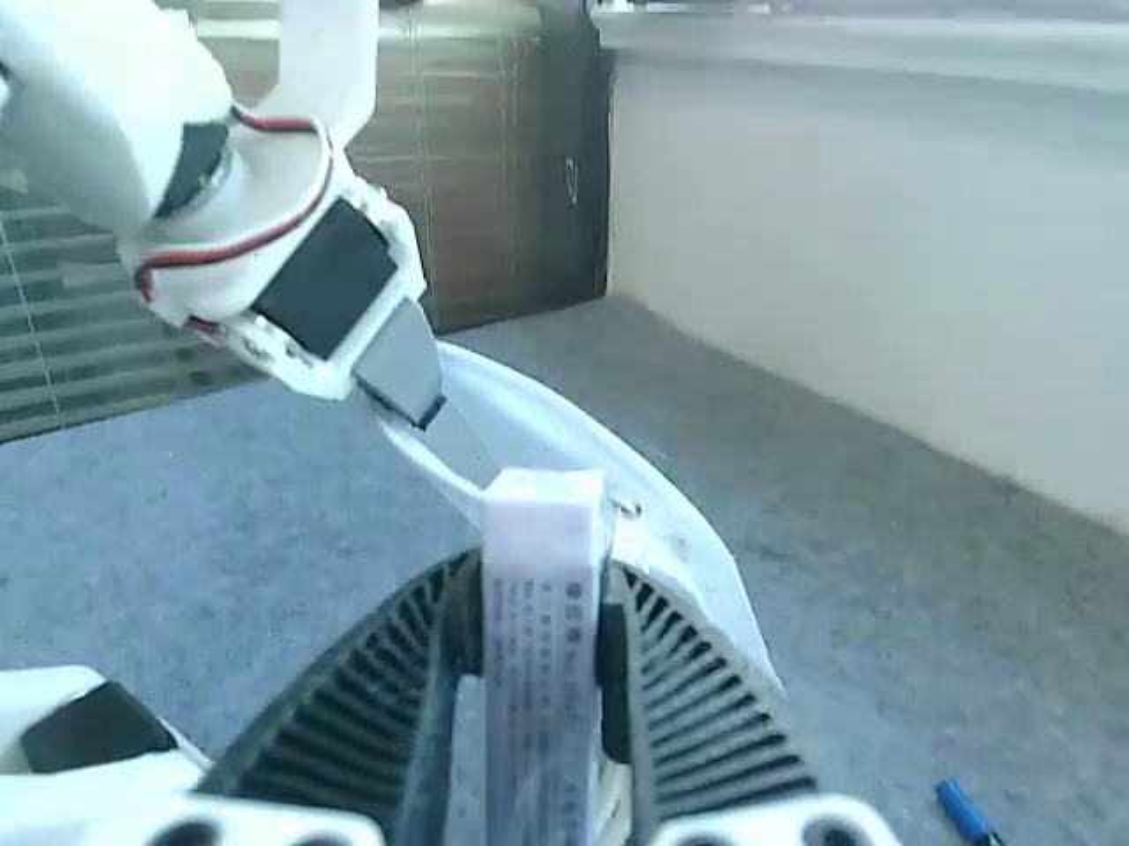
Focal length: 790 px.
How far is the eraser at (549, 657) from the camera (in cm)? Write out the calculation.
Physical size ≈ 1.6 cm
Edges: (484, 657), (595, 657)
Apparent size = 595 - 484 = 111 px
Distance from the camera = focal length × physical size / apparent size = 790 × 1.6 / 111 = 11.4 cm
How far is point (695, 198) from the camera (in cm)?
70.8
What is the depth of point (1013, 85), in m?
0.458
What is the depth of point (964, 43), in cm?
44.5
